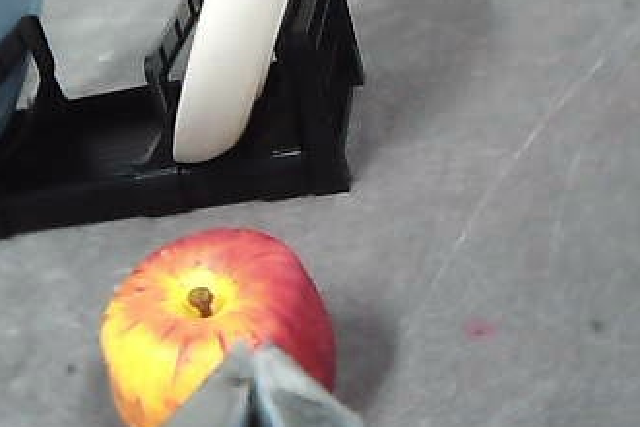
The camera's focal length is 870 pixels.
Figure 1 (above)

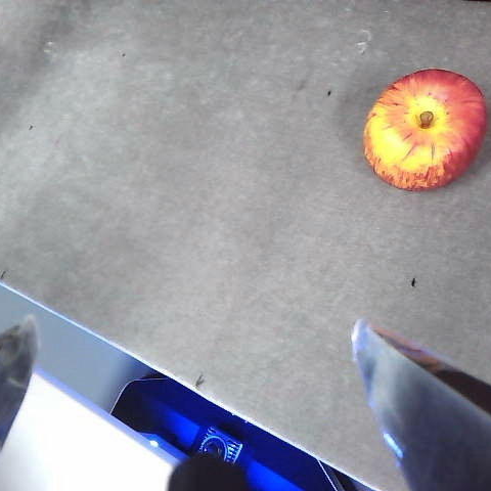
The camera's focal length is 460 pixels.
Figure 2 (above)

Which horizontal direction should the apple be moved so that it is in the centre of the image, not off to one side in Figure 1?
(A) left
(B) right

(B)

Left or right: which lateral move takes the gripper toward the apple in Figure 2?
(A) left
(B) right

(B)

